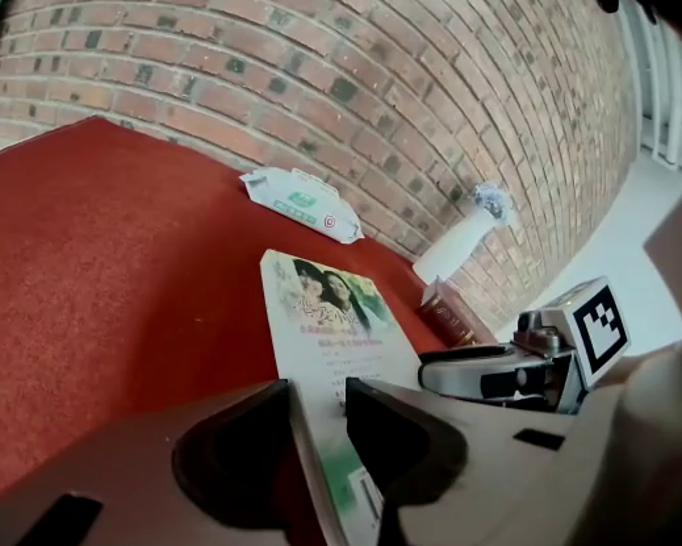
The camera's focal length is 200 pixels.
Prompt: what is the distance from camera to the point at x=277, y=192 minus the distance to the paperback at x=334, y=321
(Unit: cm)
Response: Approx. 11.3 centimetres.

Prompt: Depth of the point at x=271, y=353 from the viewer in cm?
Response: Approx. 11.3 centimetres.

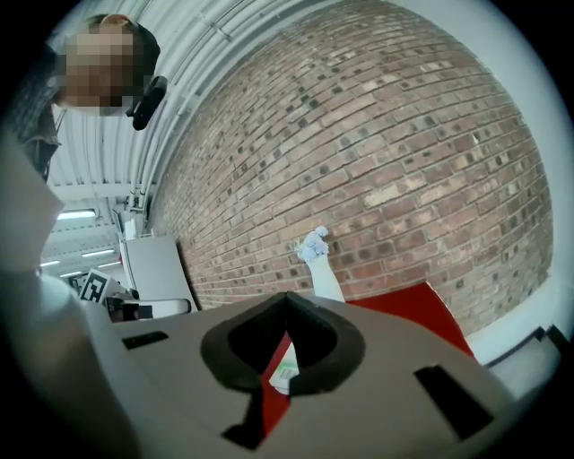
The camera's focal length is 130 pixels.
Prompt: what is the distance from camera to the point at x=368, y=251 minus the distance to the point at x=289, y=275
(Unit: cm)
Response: Approx. -17.5 centimetres.

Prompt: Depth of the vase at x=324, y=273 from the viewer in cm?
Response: Approx. 41.4 centimetres.

